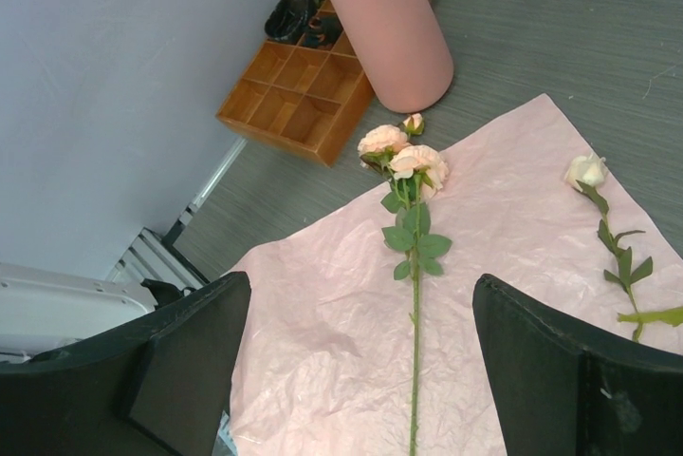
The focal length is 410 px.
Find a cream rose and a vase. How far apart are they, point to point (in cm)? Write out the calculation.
Cream rose: at (419, 157), depth ≈ 53.2 cm
Vase: at (392, 28), depth ≈ 48.8 cm
Difference in the image plane ≈ 15.0 cm
Depth difference = 53.2 - 48.8 = 4.4 cm
Distance = √(difference in the image plane² + depth difference²) = √(15.0² + 4.4²) = 15.6 cm
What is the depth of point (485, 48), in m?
0.614
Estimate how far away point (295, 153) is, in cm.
67.1
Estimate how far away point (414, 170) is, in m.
0.540
